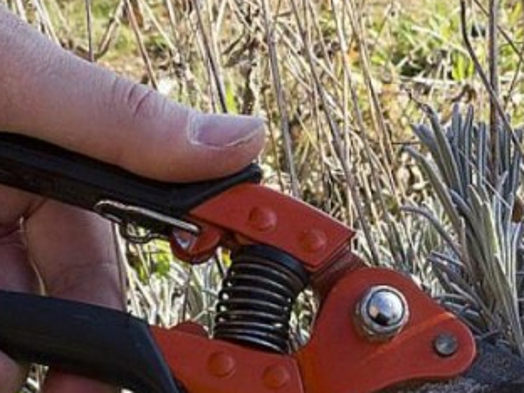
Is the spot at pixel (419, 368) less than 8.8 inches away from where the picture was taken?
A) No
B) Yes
A)
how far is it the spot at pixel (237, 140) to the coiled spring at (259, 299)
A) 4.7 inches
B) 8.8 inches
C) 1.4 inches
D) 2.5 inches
C)
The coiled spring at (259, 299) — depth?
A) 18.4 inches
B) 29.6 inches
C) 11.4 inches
A)
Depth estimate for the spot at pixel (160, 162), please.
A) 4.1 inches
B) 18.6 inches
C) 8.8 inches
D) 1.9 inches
B)
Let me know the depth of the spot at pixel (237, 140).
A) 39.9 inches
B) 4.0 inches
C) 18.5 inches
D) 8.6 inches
C)
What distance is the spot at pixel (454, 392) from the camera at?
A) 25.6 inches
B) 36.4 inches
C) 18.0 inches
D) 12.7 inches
C)
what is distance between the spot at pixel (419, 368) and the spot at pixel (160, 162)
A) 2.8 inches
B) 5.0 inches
A)
